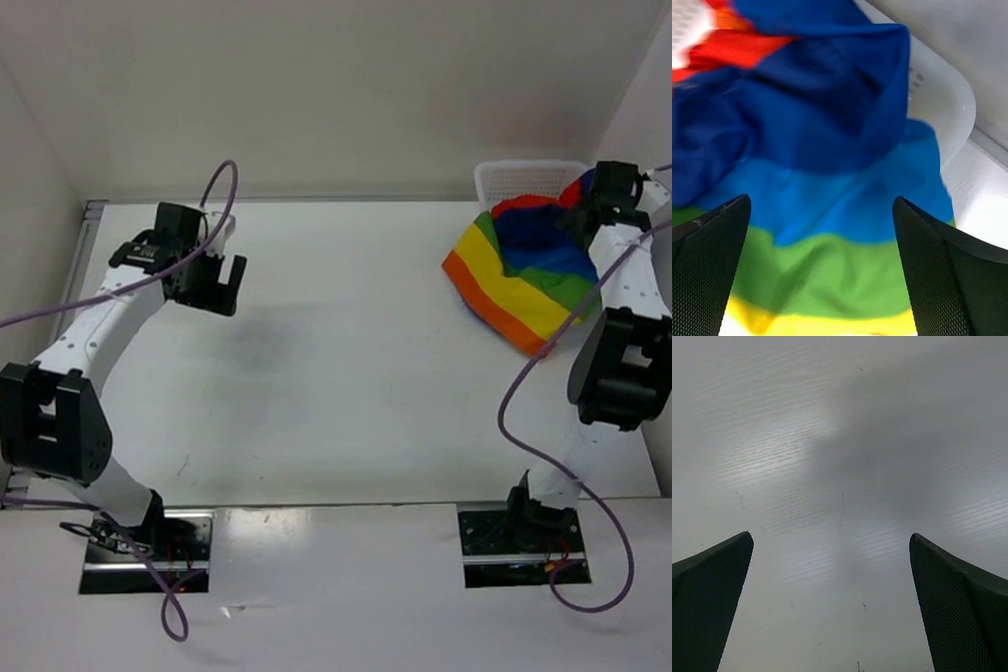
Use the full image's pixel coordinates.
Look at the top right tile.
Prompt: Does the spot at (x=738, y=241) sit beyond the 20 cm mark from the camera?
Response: No

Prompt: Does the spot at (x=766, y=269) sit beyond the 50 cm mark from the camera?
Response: No

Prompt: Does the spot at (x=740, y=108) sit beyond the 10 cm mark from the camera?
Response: Yes

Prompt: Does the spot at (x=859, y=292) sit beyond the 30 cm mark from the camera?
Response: No

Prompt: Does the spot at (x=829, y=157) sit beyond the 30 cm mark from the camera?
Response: No

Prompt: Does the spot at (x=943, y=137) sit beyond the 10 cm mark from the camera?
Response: Yes

